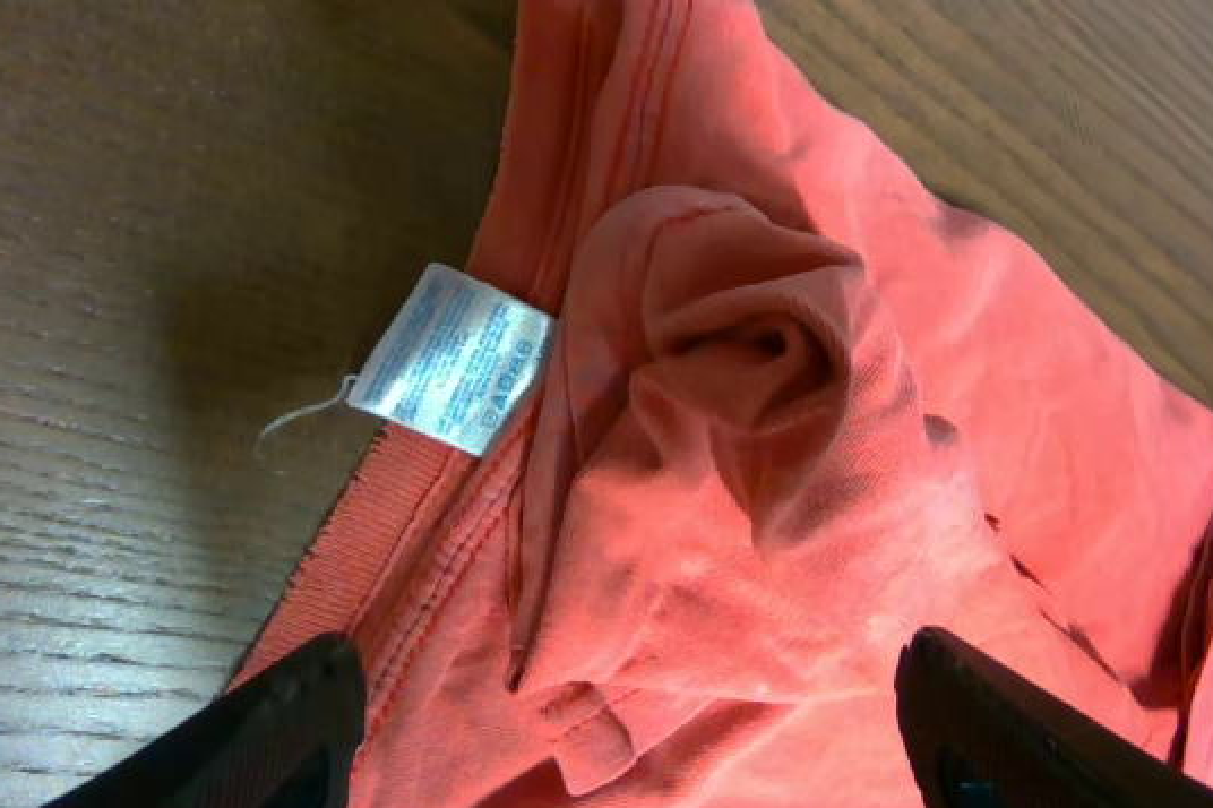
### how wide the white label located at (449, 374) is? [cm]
3 centimeters.

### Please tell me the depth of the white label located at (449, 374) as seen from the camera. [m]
0.14 meters.

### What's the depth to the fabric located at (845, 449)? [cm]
14 centimeters.

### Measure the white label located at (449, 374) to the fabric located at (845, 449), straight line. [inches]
3 inches.

